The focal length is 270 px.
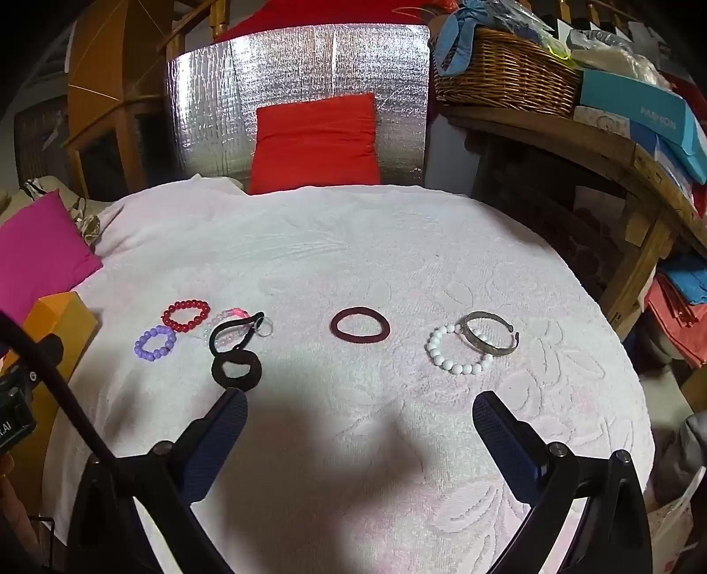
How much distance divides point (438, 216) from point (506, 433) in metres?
0.486

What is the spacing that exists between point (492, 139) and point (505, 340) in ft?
2.984

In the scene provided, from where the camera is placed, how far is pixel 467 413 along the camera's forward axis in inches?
7.81

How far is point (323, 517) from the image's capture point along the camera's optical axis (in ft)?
0.459

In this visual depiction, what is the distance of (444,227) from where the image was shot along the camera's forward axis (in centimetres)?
45.1

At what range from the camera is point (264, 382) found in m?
0.219

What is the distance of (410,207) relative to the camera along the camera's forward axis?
521 millimetres

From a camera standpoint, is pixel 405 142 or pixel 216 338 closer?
pixel 216 338

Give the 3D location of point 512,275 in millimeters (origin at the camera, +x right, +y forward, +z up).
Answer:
(224, 346, 51)

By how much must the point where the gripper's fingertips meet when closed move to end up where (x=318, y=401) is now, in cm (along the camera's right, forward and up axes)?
(-3.2, 7.9, -3.6)

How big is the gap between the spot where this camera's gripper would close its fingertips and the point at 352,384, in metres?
0.096

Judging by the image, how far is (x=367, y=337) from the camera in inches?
10.20

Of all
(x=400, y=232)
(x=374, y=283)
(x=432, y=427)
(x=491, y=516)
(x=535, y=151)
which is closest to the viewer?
(x=491, y=516)

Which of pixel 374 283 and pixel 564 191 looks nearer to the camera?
pixel 374 283

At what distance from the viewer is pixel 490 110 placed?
0.459 meters

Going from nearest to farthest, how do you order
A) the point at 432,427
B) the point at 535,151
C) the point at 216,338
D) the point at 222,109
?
the point at 432,427
the point at 216,338
the point at 535,151
the point at 222,109

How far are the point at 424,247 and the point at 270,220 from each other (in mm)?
287

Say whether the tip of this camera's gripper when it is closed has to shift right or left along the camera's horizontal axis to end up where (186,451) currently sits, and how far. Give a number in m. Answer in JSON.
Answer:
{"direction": "left", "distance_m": 0.051}

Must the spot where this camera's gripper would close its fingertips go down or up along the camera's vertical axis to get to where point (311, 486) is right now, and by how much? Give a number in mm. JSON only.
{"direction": "down", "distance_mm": 84}

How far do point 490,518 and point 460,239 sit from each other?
0.400 m

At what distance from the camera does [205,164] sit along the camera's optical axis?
2.810ft

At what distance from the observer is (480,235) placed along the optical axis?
1.434ft

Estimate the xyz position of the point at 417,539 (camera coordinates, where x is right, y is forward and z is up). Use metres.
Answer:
(0.039, 0.127, -0.149)

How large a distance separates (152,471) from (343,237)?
1.295 ft

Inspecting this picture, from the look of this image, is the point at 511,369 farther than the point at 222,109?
No

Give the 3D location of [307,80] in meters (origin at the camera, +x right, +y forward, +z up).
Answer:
(-0.174, 0.676, 0.800)

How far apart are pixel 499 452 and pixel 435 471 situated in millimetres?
109
